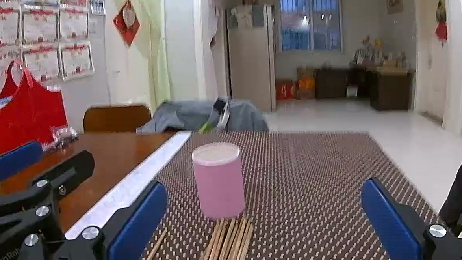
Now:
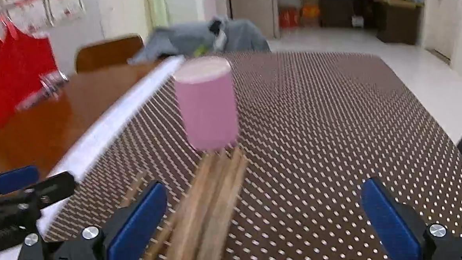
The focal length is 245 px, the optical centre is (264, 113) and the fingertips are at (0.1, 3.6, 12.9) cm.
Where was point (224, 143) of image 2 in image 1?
[234, 215]
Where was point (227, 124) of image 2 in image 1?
[237, 201]
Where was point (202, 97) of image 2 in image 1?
[215, 177]
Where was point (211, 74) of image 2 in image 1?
[224, 160]
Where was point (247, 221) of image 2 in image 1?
out of view
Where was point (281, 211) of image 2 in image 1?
out of view
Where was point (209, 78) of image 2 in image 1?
[222, 162]
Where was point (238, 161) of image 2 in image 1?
[245, 228]
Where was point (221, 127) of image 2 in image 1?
[232, 203]
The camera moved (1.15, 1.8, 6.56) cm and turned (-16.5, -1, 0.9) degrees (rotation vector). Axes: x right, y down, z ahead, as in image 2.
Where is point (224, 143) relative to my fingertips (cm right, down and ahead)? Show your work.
Same point in image 1: (234, 215)
Lens distortion: too large to triangulate
Depth by eye ≈ 35.2 cm
Right of the camera = (x - centre x) × depth / focal length = (224 - 264) × 35.2 / 245 = -5.7 cm
Down from the camera = (y - centre y) × depth / focal length = (143 - 113) × 35.2 / 245 = 4.3 cm
From the fingertips = (right, down, depth) - fingertips = (-5.7, 4.3, 35.2) - (0.1, 3.6, 12.9) = (-5.8, 0.7, 22.3) cm
Would the fingertips close on that exact spot? no
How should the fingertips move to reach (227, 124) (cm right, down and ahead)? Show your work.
Same point in image 1: (237, 201)
Lens distortion: too large to triangulate
Depth by eye ≈ 34.1 cm
Right of the camera = (x - centre x) × depth / focal length = (227 - 264) × 34.1 / 245 = -5.1 cm
Down from the camera = (y - centre y) × depth / focal length = (124 - 113) × 34.1 / 245 = 1.5 cm
From the fingertips = (right, down, depth) - fingertips = (-5.1, 1.5, 34.1) - (0.1, 3.6, 12.9) = (-5.2, -2.1, 21.2) cm
Would the fingertips close on that exact spot? no
